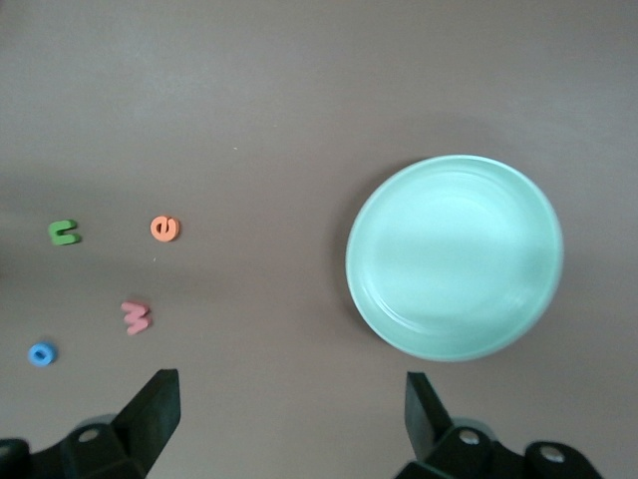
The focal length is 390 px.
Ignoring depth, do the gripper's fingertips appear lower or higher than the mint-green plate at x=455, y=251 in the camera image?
lower

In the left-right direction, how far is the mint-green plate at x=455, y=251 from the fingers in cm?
14.4 cm right

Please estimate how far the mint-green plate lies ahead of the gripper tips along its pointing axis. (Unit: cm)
approximately 21.8 cm

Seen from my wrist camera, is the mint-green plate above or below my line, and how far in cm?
2.4 cm up

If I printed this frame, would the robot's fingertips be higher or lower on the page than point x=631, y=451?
higher

